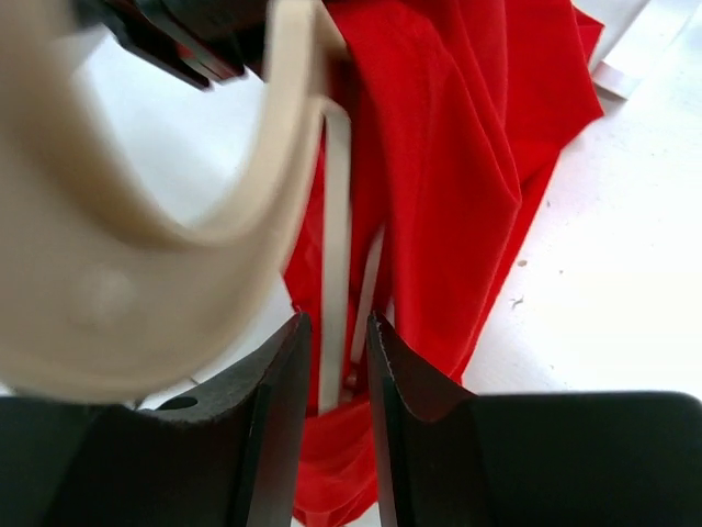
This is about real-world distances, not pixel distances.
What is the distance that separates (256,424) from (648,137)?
0.331m

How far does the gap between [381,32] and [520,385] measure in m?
0.228

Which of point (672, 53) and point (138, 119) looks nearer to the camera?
point (672, 53)

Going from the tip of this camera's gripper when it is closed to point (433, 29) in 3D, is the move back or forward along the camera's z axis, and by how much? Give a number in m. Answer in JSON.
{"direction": "back", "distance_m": 0.029}

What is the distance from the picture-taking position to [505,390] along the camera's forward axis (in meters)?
0.270

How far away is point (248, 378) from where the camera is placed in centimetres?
9.1

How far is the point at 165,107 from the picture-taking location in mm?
443

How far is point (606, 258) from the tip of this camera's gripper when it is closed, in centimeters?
21.2

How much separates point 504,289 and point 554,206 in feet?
0.223

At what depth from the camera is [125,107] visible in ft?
1.515

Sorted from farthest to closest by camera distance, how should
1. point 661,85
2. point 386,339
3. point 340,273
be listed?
1. point 661,85
2. point 340,273
3. point 386,339

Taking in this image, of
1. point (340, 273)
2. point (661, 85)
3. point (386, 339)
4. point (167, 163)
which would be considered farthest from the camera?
point (167, 163)

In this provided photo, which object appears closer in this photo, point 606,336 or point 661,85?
point 606,336

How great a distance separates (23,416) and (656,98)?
1.245ft

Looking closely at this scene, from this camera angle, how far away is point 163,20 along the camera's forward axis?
3.85 inches

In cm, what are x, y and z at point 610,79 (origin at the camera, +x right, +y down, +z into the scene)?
(17.4, -12.6, 29.0)

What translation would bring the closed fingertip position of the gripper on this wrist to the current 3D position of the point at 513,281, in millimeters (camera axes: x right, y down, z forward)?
(113, -9, 140)

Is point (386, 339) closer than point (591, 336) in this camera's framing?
Yes

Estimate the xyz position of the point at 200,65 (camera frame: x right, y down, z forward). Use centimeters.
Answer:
(-4.6, -6.1, 13.0)

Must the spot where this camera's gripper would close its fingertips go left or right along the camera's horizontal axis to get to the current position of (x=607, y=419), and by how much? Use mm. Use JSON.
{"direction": "right", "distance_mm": 25}

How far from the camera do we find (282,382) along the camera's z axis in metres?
0.096

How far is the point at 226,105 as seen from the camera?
1.368ft

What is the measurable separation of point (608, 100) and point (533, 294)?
0.154 meters

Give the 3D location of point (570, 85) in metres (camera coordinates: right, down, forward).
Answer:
(0.138, -0.115, 0.272)

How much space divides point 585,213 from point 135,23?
0.279m

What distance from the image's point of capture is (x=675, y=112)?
293mm

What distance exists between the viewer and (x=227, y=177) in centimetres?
38.9
